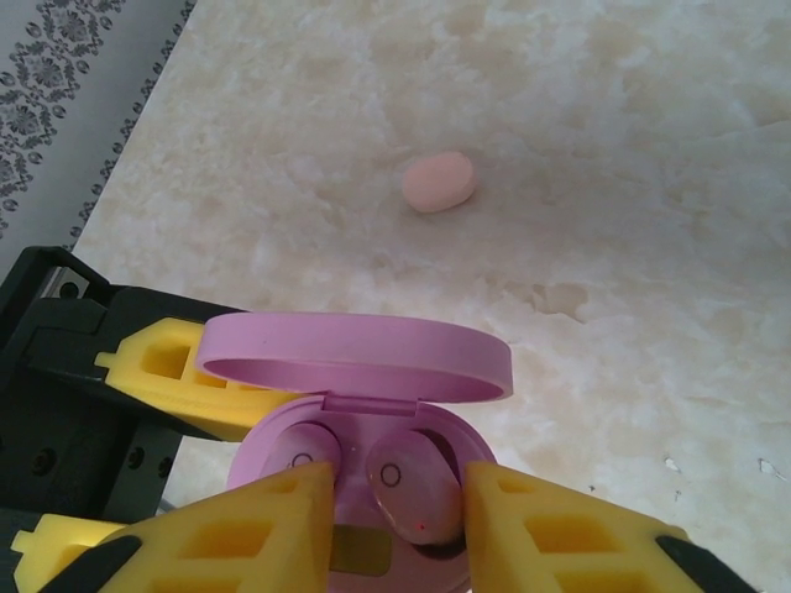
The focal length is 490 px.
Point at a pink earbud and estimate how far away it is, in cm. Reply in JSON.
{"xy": [418, 484], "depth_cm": 9.3}
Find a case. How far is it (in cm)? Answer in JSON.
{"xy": [359, 358], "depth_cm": 8.7}
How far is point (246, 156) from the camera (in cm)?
49.5
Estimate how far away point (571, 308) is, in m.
0.352
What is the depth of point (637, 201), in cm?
35.5
